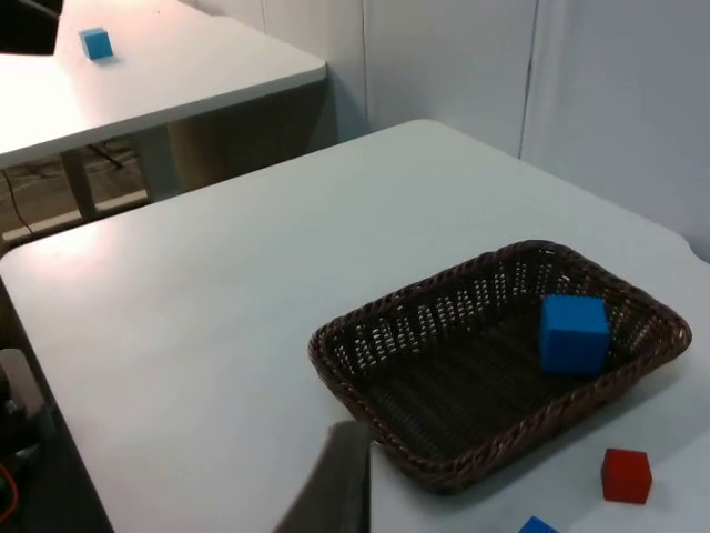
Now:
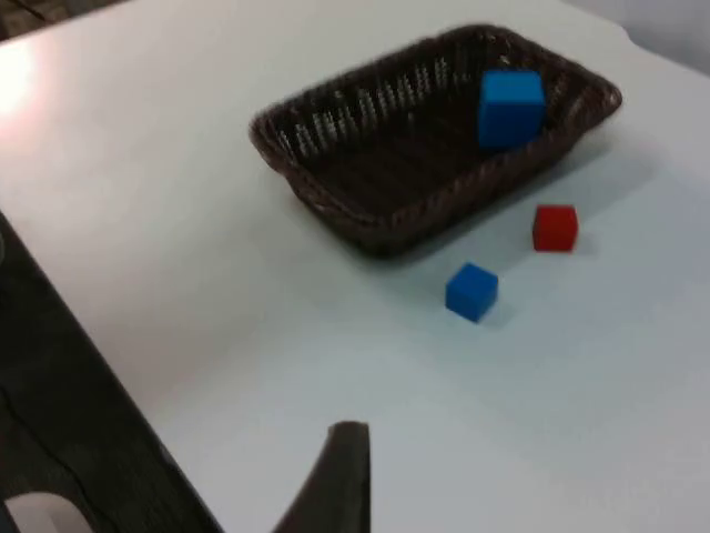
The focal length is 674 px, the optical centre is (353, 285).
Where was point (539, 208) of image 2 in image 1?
[609, 451]
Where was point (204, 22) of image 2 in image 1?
[271, 215]
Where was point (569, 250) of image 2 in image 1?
[643, 503]
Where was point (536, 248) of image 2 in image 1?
[605, 496]
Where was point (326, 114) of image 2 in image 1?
[386, 330]
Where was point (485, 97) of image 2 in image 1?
[547, 323]
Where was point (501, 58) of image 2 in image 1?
[562, 276]
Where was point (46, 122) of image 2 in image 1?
[112, 315]
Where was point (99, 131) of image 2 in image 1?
[162, 328]
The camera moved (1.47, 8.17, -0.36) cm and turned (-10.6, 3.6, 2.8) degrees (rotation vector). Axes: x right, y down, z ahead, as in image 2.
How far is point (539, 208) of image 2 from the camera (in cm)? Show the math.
In image 1: (609, 451)
Lens distortion: small
With the camera's turn undone = (609, 451) rotated by (10.6, -3.6, -2.8) degrees = (560, 310)
Shift in y = 310 - 208 = 102 px
Pixels from centre = 310 - 285 = 25 px
Depth = (focal length * move down - pixels from centre * move ahead) / shift = (674 * 8.17 - 25 * (-0.36)) / 102 = (5506.58 - (-9)) / 102 = 5515.58 / 102 = 54.1 cm
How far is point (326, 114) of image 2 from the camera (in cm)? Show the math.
In image 1: (386, 330)
Lens distortion: small
With the camera's turn undone = (386, 330) rotated by (10.6, -3.6, -2.8) degrees = (343, 204)
Shift in y = 204 - 114 = 90 px
Pixels from centre = 204 - 285 = -81 px
Depth = (focal length * move down - pixels from centre * move ahead) / shift = (674 * 8.17 - (-81) * (-0.36)) / 90 = (5506.58 - 29.16) / 90 = 5477.42 / 90 = 60.9 cm
